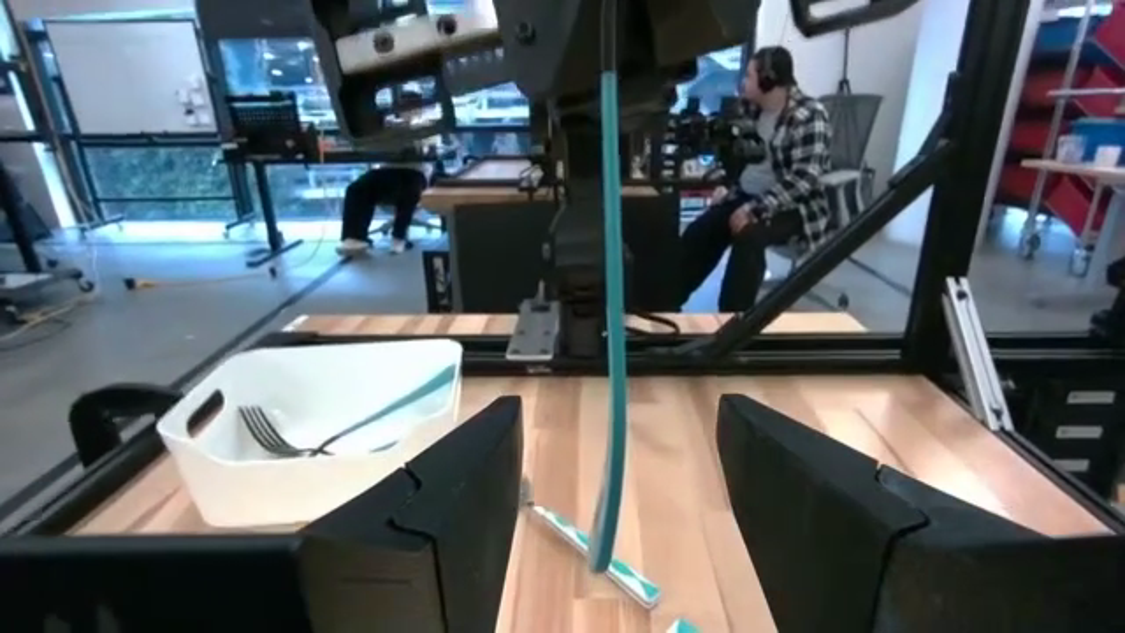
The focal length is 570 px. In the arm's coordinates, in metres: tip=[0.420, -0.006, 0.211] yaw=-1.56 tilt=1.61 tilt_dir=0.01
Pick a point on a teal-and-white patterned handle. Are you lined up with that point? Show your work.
Teal-and-white patterned handle: at (626, 577)
Where the gripper would land, going straight down: below the image
Gap right in the image ~ 0.023 m
Gap up in the image ~ 0.182 m
Image right, in the arm's axes = (cos(yaw), sin(yaw)) = (cos(-1.56), sin(-1.56)) = (0.011, -1.000)
Image up, in the arm's axes = (-sin(yaw), cos(yaw)) = (1.000, 0.011)
Move = gap right * image right + gap up * image up = 0.023 * (0.011, -1.000) + 0.182 * (1.000, 0.011) = (0.182, -0.021) m
Target = tip + move = (0.420, -0.006) + (0.182, -0.021) = (0.602, -0.027) m
Length of the move = sqrt(0.182**2 + (-0.021)**2) = 0.183 m
Lined up (within 0.02 m)? 0.183 >= 0.02, so no
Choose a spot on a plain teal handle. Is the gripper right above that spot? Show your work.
Plain teal handle: at (415, 396)
Where the gripper would land, going straight down: below the image
Gap right in the image ~ -0.143 m
Gap up in the image ~ 0.347 m
Image right, in the arm's axes = (cos(yaw), sin(yaw)) = (cos(-1.56), sin(-1.56)) = (0.011, -1.000)
Image up, in the arm's axes = (-sin(yaw), cos(yaw)) = (1.000, 0.011)
Move = gap right * image right + gap up * image up = -0.143 * (0.011, -1.000) + 0.347 * (1.000, 0.011) = (0.345, 0.147) m
Target = tip + move = (0.420, -0.006) + (0.345, 0.147) = (0.765, 0.141) m
Length of the move = sqrt(0.345**2 + 0.147**2) = 0.375 m
Lined up (within 0.02 m)? 0.375 >= 0.02, so no
